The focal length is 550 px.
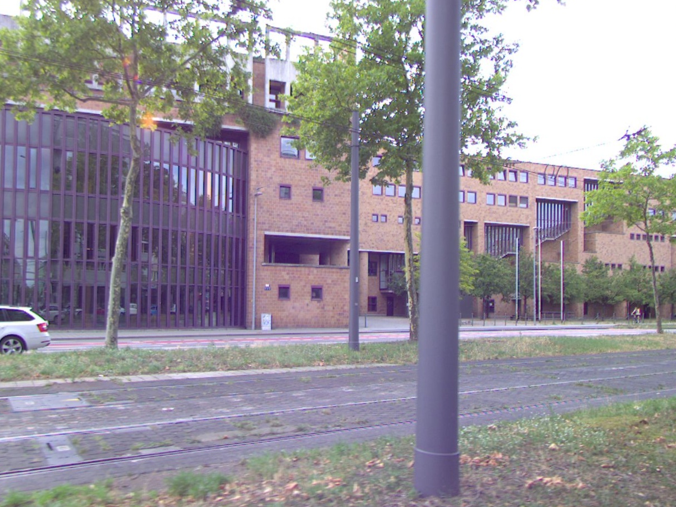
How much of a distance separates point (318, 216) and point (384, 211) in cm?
3172

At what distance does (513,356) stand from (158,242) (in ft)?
72.3

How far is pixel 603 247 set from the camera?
274 feet

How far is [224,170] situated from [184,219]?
457 centimetres

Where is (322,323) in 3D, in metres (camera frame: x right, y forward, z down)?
(-1.14, 37.81, 4.72)

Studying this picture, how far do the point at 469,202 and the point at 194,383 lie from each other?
2679 inches

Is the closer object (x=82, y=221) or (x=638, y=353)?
(x=638, y=353)

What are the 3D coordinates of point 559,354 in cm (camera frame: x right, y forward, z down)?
(678, 1750, 302)

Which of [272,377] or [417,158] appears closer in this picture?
[417,158]

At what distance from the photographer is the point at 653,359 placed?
1636cm

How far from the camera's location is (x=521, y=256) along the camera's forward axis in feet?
204

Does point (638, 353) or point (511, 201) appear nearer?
point (638, 353)

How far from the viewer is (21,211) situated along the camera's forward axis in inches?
1096

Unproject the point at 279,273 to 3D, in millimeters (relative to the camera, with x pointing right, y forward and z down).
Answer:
(-4008, 36878, 1304)

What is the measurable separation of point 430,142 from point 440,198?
0.40m

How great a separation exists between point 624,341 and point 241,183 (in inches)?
954

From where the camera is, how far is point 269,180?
121 ft

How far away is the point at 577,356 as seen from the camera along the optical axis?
56.3 feet

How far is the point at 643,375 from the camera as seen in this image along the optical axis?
41.5 ft

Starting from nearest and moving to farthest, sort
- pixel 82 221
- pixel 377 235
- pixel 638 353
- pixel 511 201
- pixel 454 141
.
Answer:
pixel 454 141
pixel 638 353
pixel 82 221
pixel 377 235
pixel 511 201

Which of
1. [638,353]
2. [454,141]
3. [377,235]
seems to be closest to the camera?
[454,141]

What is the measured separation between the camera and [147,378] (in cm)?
1028

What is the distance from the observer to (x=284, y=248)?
1936 inches
